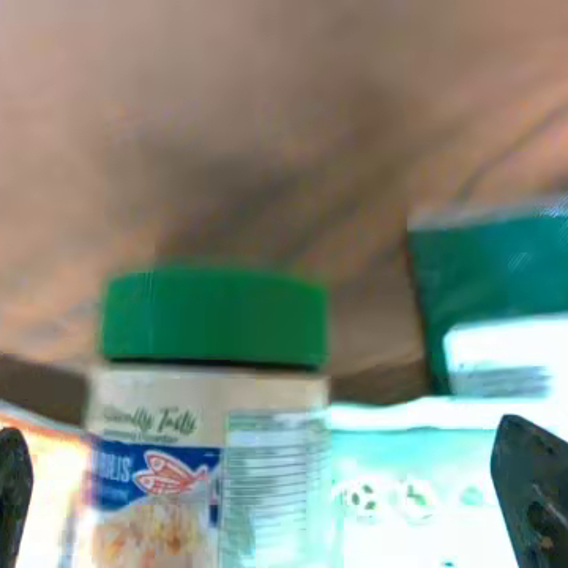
**Does the direction the gripper faces take it within 0.04 m of the bottle at 209,491? (yes/no)**
yes

**What distance along the pointing axis separates the jaws from the bottle at 209,491, in meters? Reply in plain English.**
Approximately 0.007 m.

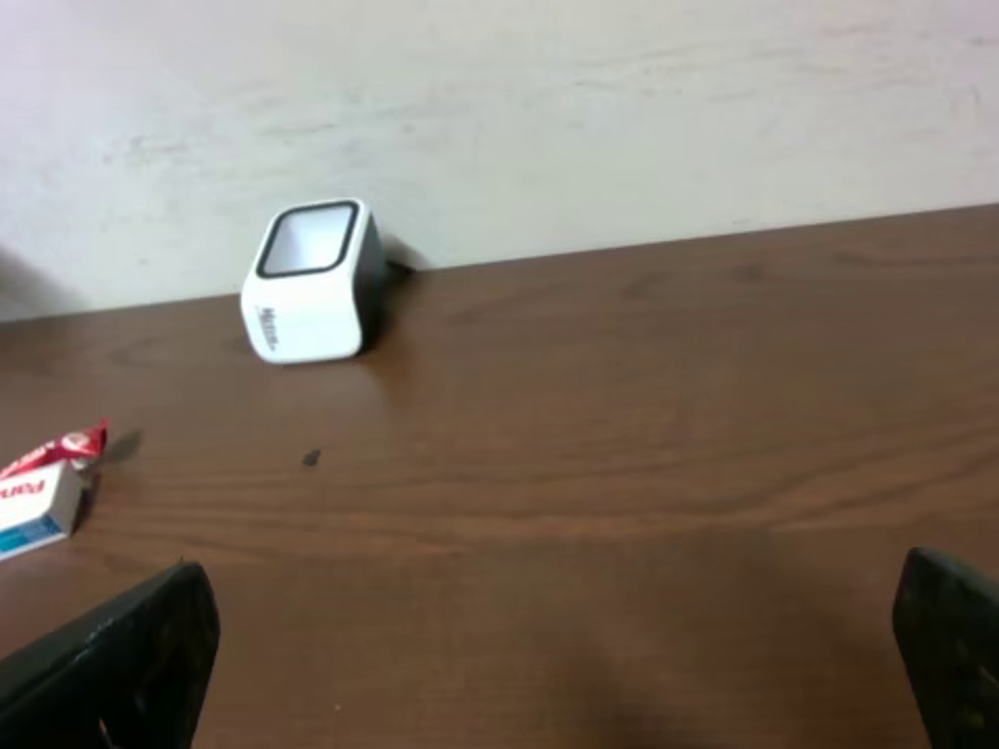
**What distance along the pointing axis separates the jaws from the red-and-white packet at 80,448, in meters? Reply in plain English.**
Approximately 0.290 m.

